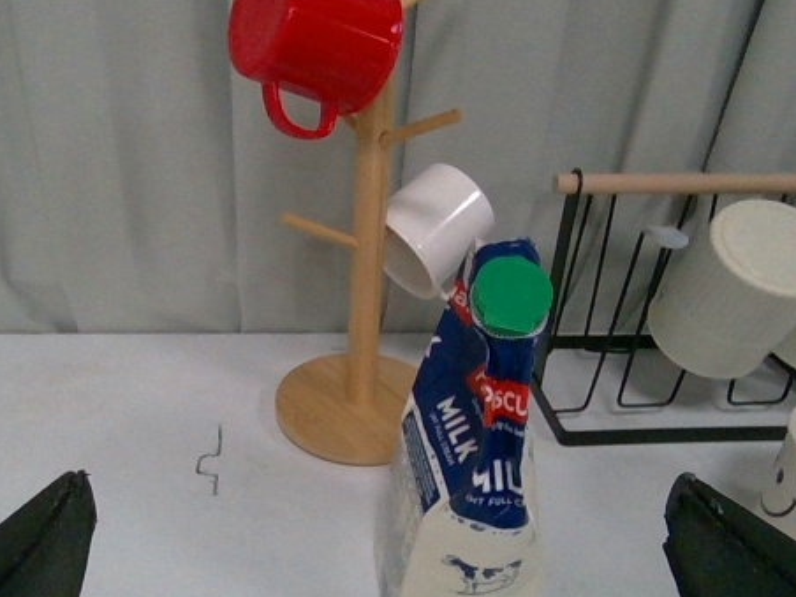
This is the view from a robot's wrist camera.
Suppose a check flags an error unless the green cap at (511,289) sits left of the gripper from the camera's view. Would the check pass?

no

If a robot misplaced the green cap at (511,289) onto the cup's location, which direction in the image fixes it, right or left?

right

